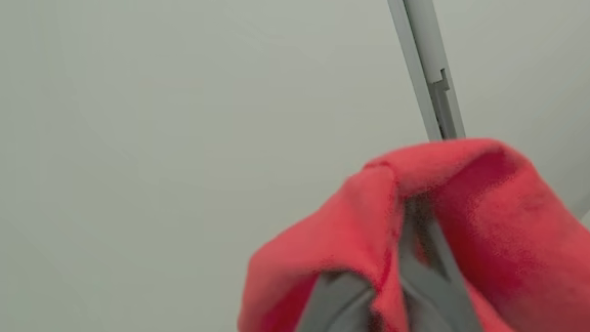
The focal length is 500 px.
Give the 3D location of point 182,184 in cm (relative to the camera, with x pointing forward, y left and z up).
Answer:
(59.4, 12.1, -2.1)

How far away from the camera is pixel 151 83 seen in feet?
1.855

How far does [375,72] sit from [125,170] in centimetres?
33.3

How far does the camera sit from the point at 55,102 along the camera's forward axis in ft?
1.746

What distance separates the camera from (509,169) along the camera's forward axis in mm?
104

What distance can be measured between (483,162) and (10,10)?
51.9 centimetres

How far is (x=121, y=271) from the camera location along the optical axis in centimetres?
58.0

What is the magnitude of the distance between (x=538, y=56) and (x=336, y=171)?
438mm

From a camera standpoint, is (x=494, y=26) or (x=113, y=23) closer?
(x=113, y=23)

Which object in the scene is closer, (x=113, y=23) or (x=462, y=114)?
(x=113, y=23)

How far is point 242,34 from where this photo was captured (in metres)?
0.597

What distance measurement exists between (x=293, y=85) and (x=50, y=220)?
0.969ft

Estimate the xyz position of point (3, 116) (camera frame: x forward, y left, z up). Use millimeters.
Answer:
(517, 264, 46)

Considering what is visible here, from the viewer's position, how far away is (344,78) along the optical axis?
663mm

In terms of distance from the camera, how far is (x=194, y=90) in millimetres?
585

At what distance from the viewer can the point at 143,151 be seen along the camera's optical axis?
57.3cm

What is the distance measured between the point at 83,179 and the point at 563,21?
0.794 metres

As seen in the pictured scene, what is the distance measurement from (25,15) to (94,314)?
0.997 feet

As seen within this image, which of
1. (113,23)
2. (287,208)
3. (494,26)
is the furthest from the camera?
(494,26)

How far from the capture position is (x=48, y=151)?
1.760 ft

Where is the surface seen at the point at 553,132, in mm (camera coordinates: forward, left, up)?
(866, -481, 64)

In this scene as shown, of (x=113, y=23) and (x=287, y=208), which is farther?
(x=287, y=208)

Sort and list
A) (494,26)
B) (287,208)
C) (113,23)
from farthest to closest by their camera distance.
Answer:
(494,26), (287,208), (113,23)
